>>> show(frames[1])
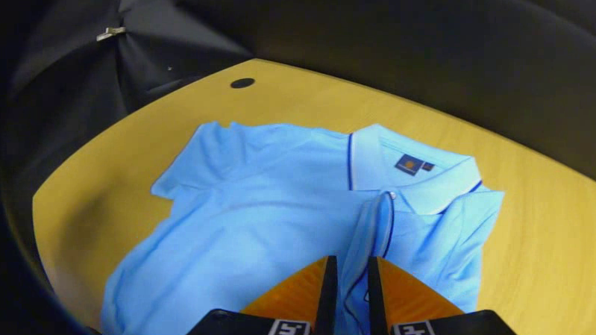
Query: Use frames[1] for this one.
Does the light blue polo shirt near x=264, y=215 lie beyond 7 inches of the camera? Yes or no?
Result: Yes.
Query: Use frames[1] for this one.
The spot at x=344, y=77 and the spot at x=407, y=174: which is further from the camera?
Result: The spot at x=344, y=77.
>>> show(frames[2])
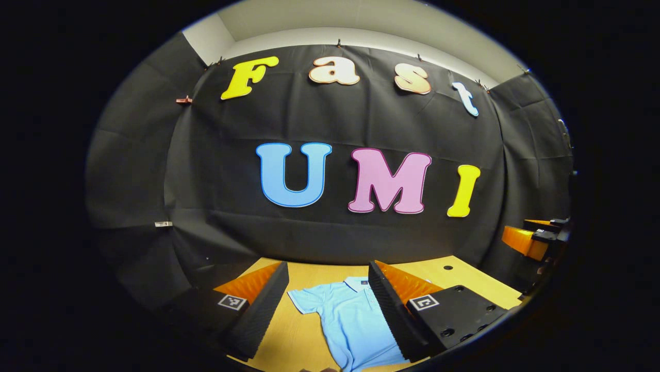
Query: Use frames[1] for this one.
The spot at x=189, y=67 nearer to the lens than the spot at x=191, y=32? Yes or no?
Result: No.
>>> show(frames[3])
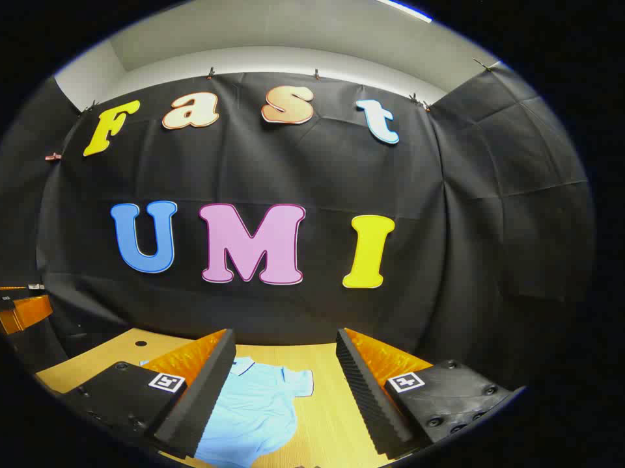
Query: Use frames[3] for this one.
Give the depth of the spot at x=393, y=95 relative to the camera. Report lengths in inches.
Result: 31.2 inches.
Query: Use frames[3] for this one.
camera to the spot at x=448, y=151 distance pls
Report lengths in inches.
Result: 31.5 inches.
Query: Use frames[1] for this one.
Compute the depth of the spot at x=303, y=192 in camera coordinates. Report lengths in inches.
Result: 9.6 inches.
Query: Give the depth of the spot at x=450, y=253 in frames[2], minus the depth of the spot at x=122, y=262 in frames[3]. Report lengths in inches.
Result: 5.3 inches.
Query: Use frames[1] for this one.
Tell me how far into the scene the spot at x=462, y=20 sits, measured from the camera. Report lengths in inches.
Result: 7.8 inches.
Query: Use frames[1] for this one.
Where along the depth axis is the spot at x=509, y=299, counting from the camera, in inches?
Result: 4.5 inches.
